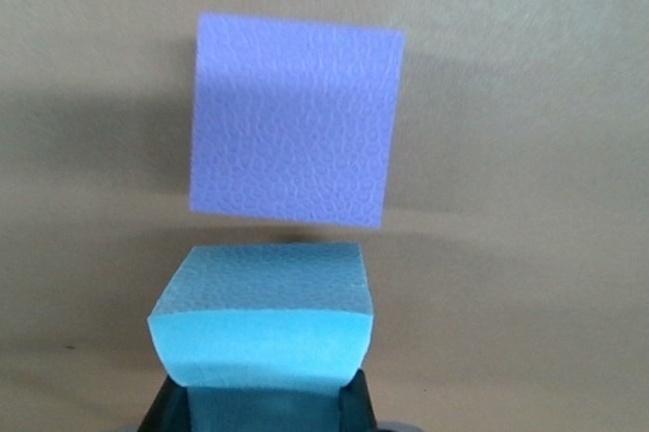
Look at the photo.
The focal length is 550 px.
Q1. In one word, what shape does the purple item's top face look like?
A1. Square

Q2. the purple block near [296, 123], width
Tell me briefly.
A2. About 5.7 centimeters.

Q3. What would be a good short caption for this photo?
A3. A gripper holds a light blue foam-like block near a purple one on a plain brownish surface.

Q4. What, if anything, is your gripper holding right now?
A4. I'm holding a light blue block with a textured top.

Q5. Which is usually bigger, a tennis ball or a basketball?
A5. A basketball is usually much bigger than a tennis ball.

